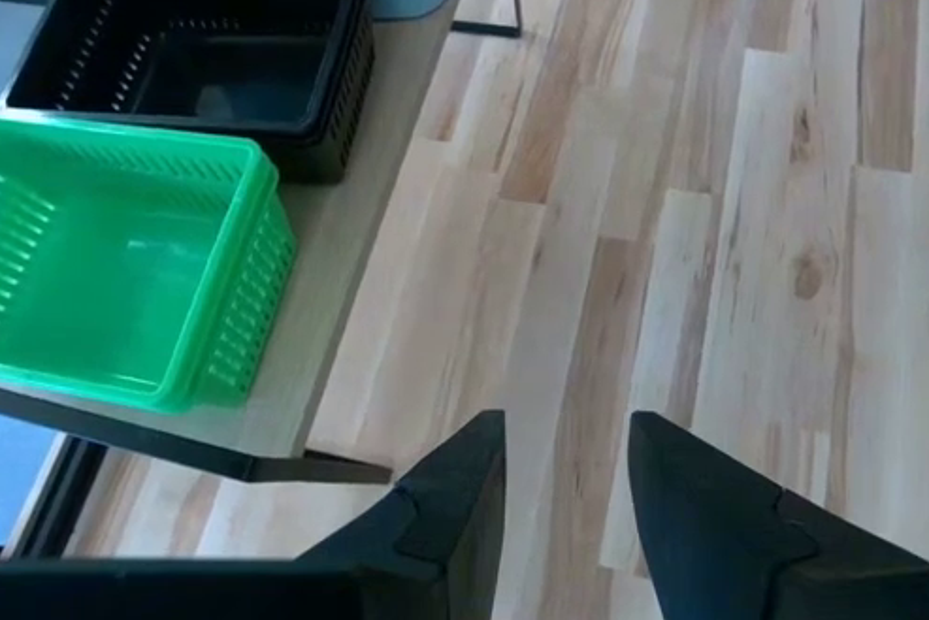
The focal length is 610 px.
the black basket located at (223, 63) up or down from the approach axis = up
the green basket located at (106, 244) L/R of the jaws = left
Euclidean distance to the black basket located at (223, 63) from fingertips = 0.370 m
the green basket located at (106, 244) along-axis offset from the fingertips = 0.222 m
